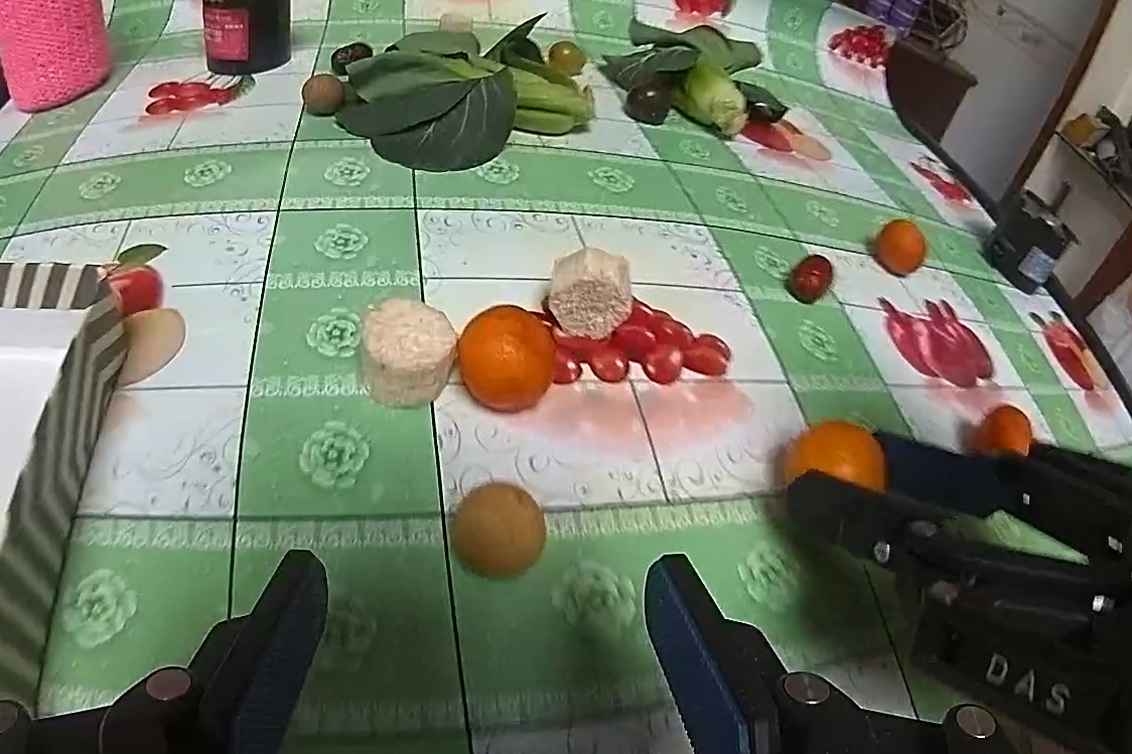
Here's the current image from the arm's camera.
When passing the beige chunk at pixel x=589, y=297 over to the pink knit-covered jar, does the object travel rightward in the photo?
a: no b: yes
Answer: a
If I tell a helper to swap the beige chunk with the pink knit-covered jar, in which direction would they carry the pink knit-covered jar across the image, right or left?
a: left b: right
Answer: b
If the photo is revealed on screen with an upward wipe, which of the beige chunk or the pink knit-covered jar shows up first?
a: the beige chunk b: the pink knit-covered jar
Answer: a
